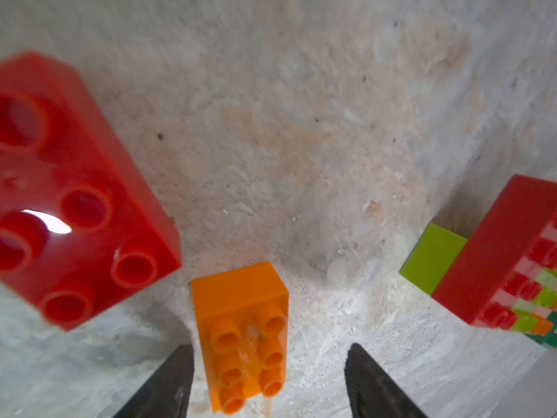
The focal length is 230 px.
**Tell me how to nudge the arm so it's aiming right at the glossy orange brick at (240, 299).
(1) 0.9 cm to the left, then 3.3 cm up
(2) 0.9 cm to the left, then 3.3 cm down**
1

**Let me know the depth of the glossy orange brick at (240, 299).
(1) 7.4 cm
(2) 11.6 cm**
1

